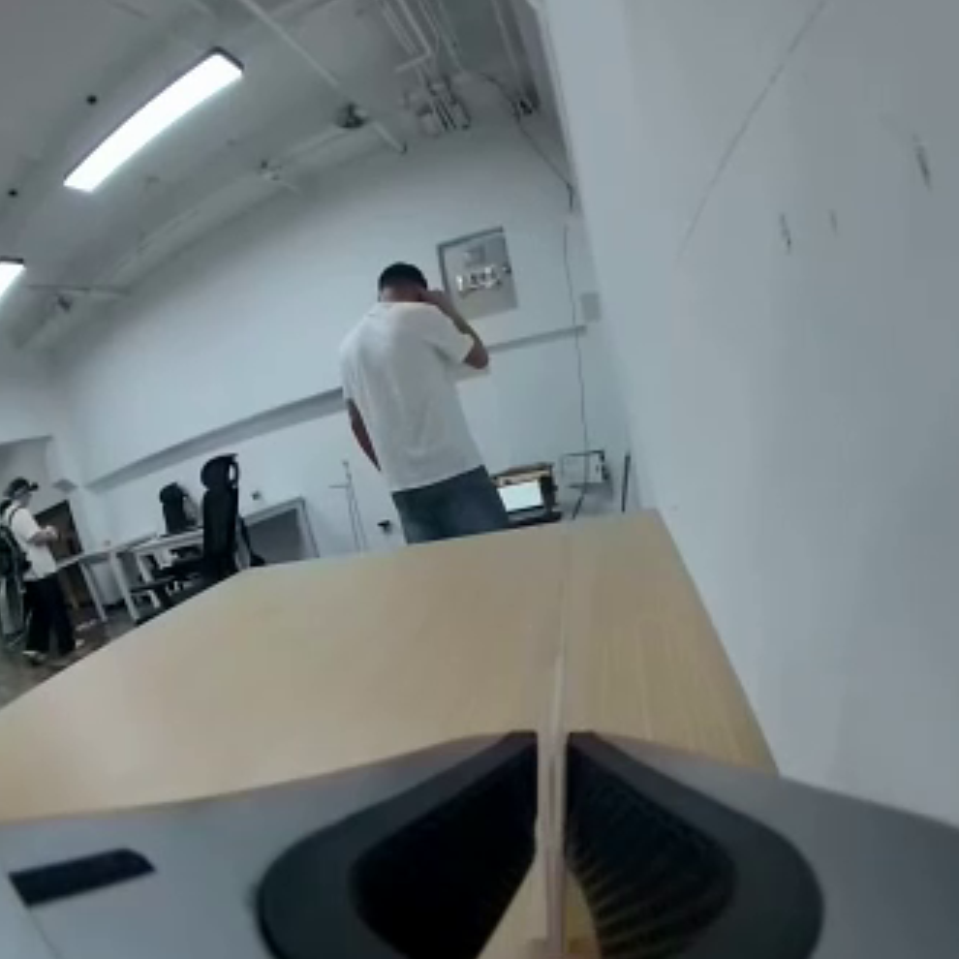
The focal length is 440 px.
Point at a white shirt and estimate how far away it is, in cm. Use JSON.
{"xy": [399, 361], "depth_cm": 142.3}
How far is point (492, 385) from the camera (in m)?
2.830
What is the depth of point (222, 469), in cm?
189.8
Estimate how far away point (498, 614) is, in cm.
50.8
